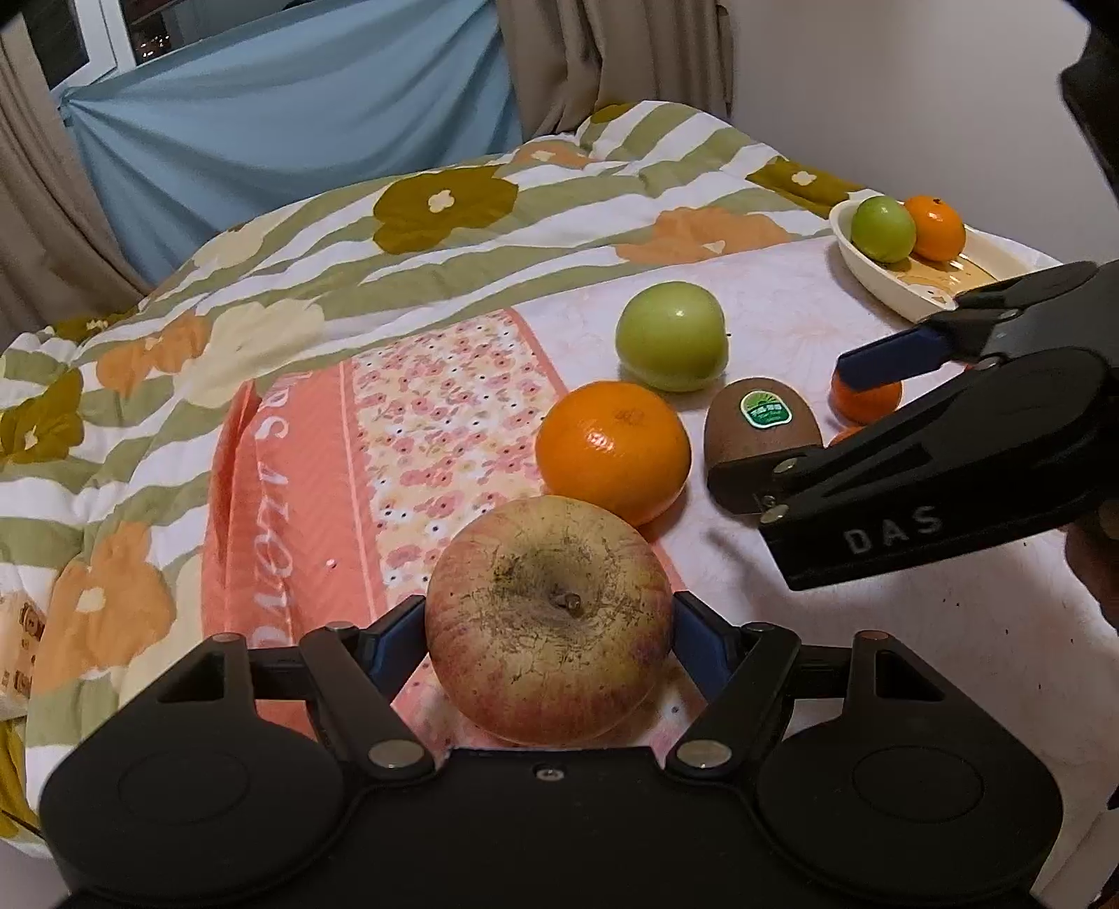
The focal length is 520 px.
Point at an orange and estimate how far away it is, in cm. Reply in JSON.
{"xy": [612, 446], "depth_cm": 18.4}
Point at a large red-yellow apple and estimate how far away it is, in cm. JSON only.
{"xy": [550, 600], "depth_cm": 12.6}
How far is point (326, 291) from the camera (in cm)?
71.8
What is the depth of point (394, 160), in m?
1.193
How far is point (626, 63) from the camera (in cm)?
97.3
